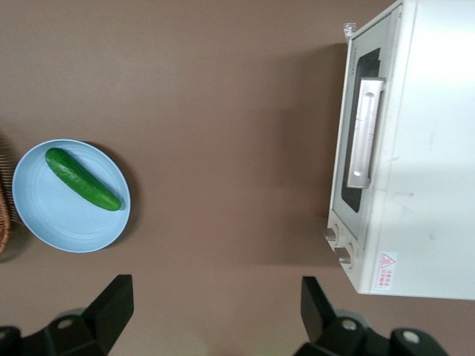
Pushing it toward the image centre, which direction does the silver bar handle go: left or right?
left
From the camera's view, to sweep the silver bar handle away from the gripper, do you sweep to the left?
no
